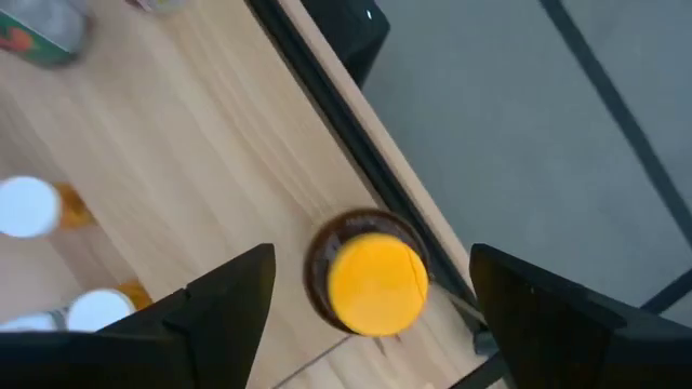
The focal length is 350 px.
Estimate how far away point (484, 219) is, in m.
1.190
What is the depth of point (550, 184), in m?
1.209
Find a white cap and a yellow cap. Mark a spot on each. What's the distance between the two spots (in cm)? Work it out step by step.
White cap: pixel (29, 198), depth ≈ 26.0 cm
Yellow cap: pixel (378, 276), depth ≈ 16.5 cm
Difference in the image plane ≈ 25.4 cm
Depth difference = 26.0 - 16.5 = 9.5 cm
Total distance = sqrt(difference in the image plane^2 + depth difference^2) = sqrt(25.4^2 + 9.5^2) = 27.1 cm
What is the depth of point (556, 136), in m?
1.212
